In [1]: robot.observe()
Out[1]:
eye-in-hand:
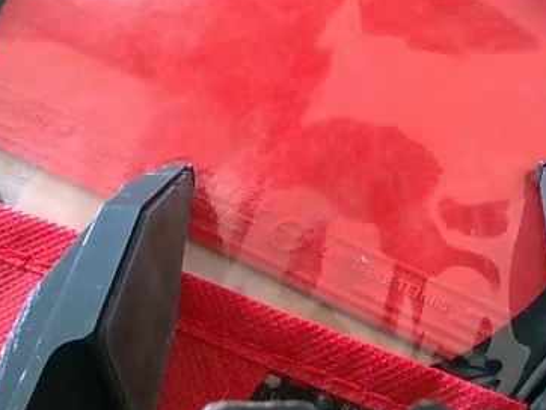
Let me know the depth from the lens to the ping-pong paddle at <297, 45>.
15.0 centimetres.
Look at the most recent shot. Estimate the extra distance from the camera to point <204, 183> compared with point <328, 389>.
2.4 centimetres.
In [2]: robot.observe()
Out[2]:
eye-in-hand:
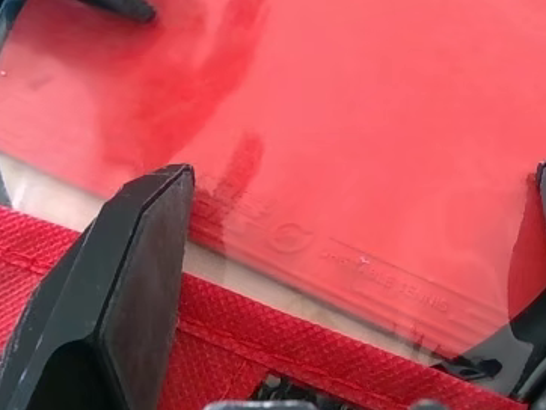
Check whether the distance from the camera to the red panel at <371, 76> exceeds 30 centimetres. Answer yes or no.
No.
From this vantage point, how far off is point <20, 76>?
15.0 centimetres.
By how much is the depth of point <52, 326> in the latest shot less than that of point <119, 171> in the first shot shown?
6.6 centimetres.
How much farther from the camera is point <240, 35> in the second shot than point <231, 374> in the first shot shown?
2.5 centimetres.
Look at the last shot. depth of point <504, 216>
13.1 centimetres.
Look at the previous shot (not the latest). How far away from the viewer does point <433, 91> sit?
14.4 centimetres.
